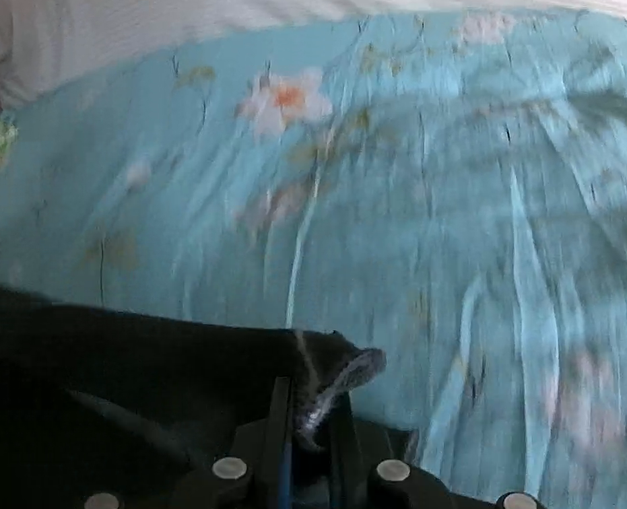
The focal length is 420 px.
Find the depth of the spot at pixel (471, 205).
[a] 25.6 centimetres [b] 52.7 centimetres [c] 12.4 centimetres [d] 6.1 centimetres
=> a
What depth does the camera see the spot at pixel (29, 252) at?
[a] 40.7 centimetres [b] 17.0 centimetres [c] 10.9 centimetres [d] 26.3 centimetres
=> a
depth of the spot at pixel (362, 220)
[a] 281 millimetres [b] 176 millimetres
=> a
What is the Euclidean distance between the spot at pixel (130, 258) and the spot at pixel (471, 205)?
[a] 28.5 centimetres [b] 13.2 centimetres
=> a
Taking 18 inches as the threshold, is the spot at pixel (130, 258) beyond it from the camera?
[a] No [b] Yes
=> a
